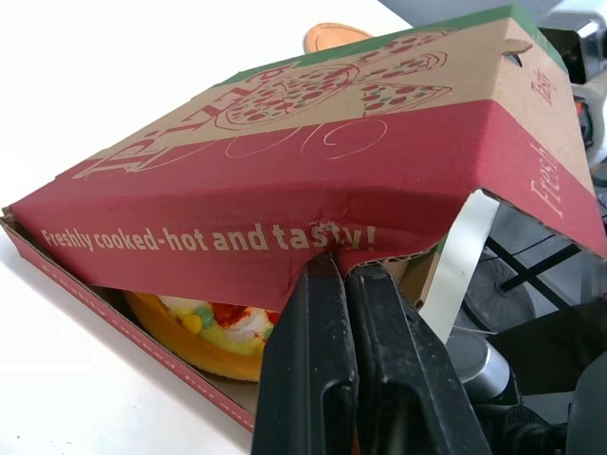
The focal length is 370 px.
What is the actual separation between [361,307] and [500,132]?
58mm

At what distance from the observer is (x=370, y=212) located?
0.086m

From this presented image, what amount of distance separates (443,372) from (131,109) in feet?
1.045

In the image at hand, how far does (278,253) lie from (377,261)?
0.031 metres

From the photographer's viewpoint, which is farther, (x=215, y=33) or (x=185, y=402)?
(x=215, y=33)

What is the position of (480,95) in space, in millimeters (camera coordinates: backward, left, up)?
(-104, -49, 38)

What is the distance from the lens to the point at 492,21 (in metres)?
0.166

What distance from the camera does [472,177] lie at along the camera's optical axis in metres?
0.074

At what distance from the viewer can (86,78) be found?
304 millimetres

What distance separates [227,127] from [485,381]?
41.5 centimetres

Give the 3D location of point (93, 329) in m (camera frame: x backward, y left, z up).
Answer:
(-0.205, 0.116, -0.054)

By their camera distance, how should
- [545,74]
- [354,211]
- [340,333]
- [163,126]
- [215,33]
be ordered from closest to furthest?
[340,333] → [354,211] → [545,74] → [163,126] → [215,33]

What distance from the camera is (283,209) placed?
99 mm

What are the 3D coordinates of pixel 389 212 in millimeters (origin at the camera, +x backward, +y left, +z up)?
(-84, -19, 4)

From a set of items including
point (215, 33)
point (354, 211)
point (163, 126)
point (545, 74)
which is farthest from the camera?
point (215, 33)

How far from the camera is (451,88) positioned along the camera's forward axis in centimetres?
11.6

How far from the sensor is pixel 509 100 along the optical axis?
108 millimetres

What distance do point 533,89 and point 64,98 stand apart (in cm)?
31.0

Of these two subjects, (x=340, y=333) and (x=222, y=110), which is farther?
(x=222, y=110)

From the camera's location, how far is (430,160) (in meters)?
0.084

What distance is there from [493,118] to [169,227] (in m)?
0.103

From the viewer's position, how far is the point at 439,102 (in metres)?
0.109
